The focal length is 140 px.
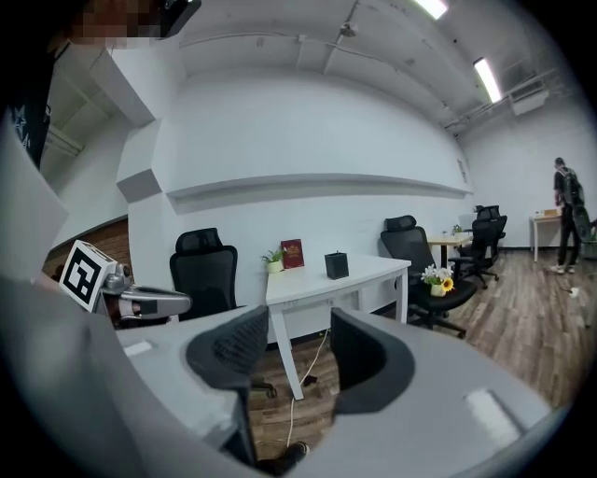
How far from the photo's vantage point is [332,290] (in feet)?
1.925

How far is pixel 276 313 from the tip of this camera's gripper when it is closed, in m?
0.532

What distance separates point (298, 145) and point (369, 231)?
3.460ft

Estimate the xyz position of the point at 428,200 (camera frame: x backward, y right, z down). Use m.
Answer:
(-1.623, 1.922, -0.552)

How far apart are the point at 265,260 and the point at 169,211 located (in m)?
0.880

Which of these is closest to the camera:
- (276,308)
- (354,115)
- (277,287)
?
(276,308)

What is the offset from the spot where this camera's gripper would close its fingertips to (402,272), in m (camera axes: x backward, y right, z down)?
(-0.587, 0.601, 0.148)

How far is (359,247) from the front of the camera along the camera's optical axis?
1.309 metres

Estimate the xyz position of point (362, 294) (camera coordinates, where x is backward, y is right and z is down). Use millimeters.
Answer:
(-1231, 605, 549)

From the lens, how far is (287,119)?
41.03 inches

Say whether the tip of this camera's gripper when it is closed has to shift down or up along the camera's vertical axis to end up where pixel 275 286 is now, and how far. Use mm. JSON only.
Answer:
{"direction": "down", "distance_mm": 200}

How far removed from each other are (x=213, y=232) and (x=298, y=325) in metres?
1.058

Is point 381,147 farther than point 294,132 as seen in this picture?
Yes

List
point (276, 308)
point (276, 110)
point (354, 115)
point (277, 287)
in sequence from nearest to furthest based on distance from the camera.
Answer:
point (276, 308)
point (277, 287)
point (276, 110)
point (354, 115)

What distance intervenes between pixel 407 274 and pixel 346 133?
1348mm

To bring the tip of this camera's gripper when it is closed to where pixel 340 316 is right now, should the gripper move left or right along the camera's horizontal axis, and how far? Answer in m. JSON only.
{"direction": "right", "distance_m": 0.037}

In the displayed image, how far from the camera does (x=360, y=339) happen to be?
0.067 metres

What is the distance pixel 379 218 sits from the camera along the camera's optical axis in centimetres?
137.7

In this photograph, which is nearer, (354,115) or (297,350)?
(297,350)

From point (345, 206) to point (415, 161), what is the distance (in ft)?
4.257

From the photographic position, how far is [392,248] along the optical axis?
119.8 centimetres

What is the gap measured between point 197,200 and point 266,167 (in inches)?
25.37

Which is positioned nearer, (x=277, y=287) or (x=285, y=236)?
(x=277, y=287)

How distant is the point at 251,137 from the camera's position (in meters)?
0.970

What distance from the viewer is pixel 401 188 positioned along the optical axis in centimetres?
148.6

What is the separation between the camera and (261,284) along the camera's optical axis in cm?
110.4

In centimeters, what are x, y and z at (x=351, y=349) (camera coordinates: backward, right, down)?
(-7.3, 3.3, 7.2)
